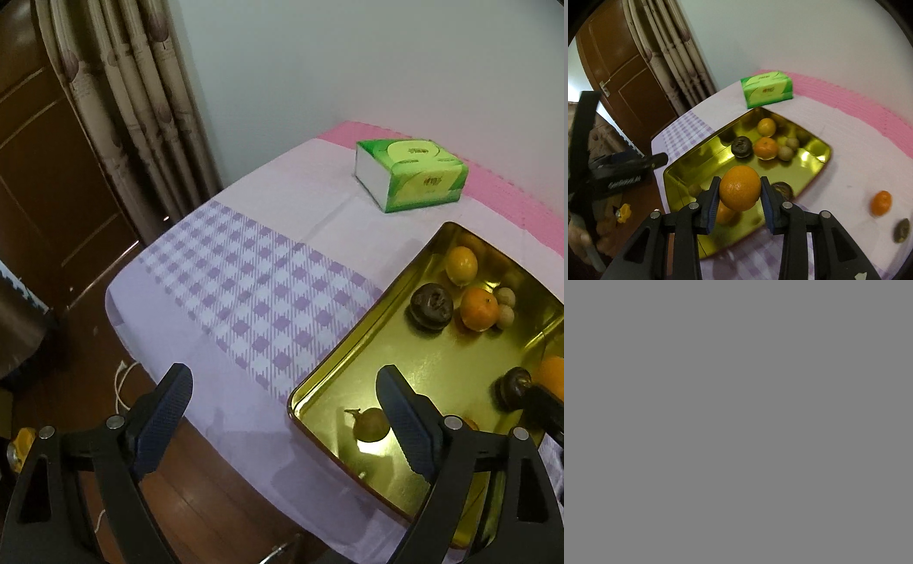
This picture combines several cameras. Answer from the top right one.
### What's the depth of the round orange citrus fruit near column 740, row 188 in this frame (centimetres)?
Around 9.5cm.

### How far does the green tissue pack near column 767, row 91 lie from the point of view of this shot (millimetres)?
Depth: 314mm.

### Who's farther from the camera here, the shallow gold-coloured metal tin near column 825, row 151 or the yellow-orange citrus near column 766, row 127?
It's the yellow-orange citrus.

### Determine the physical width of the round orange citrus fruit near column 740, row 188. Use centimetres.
It's about 3.3cm across.

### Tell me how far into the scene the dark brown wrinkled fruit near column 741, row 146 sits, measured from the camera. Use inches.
Close to 9.3in.

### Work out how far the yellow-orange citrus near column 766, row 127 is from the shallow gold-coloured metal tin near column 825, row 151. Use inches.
Approximately 4.6in.

